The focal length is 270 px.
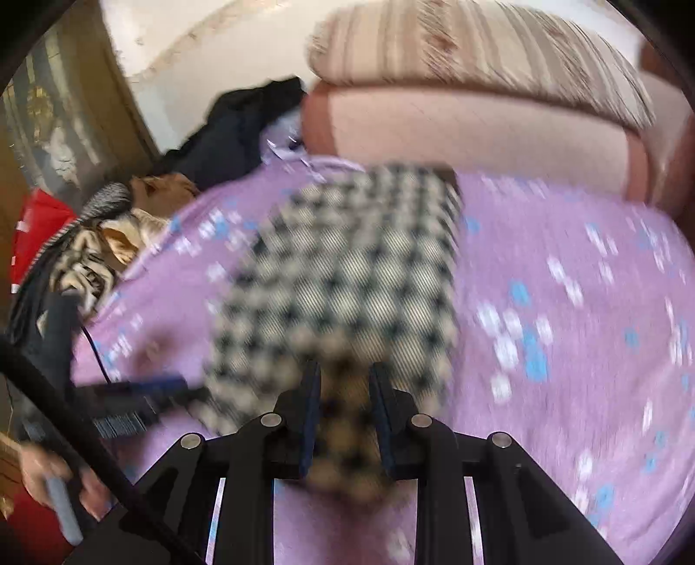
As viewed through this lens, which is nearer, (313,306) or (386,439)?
(386,439)

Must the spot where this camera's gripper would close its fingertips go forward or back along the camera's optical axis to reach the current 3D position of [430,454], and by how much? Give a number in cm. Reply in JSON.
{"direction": "back", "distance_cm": 6.8}

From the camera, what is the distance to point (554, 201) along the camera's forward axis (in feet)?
0.96

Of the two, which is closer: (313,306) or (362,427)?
(362,427)

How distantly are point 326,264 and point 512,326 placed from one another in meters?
0.17

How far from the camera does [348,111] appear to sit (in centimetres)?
42.4

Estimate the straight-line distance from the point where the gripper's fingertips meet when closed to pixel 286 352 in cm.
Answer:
5.9

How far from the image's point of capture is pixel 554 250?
0.24 metres

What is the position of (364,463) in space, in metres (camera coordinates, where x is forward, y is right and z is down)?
(0.132, 0.012, 0.094)

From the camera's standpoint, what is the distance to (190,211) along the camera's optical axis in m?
0.44

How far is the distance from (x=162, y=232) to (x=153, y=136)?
86.4cm

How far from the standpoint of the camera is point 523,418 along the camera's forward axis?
0.498 ft

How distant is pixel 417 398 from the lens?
0.14 m

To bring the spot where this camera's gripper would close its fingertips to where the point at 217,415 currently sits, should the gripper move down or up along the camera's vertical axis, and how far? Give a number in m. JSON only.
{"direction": "down", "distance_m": 0.046}

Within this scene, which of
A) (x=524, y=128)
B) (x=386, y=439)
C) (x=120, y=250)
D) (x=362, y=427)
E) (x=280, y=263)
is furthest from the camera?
(x=120, y=250)

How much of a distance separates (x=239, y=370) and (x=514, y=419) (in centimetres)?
20.7

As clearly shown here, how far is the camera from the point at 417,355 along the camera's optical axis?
5.94 inches

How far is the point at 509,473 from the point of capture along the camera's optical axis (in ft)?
0.16

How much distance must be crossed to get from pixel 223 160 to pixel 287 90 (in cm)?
32.8

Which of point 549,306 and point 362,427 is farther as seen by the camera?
point 549,306

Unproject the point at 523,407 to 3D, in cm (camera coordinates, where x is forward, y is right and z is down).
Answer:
(15.7, 13.7, 8.2)

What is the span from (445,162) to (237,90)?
0.68 meters

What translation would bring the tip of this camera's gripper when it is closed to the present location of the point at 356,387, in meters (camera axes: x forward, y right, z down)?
(0.022, 0.007, 0.015)

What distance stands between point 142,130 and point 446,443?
4.491 ft

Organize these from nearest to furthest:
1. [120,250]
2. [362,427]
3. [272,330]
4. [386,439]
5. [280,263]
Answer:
[386,439] < [362,427] < [272,330] < [280,263] < [120,250]

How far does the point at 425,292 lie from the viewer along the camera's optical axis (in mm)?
170

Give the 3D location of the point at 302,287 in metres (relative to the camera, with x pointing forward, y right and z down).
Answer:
(0.188, -0.028, -0.009)
